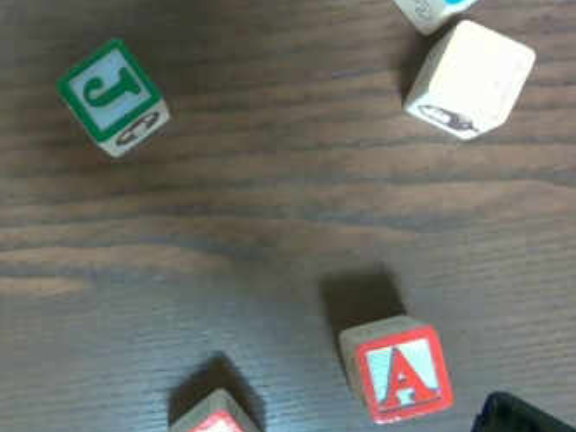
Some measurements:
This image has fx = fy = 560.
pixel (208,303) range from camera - 23.2 cm
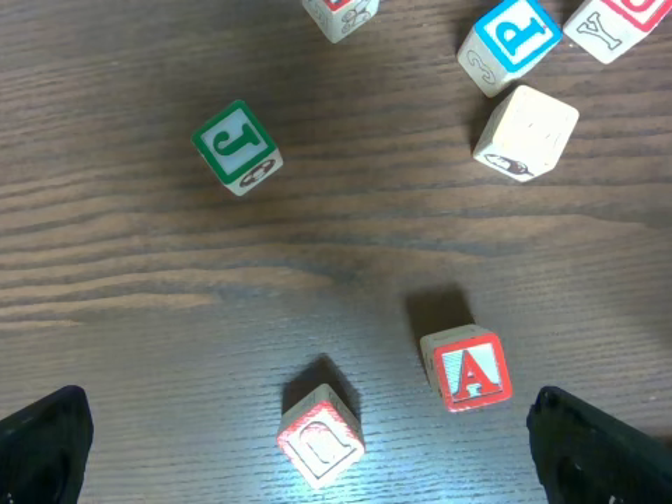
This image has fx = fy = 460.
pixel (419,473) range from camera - 23.1 cm
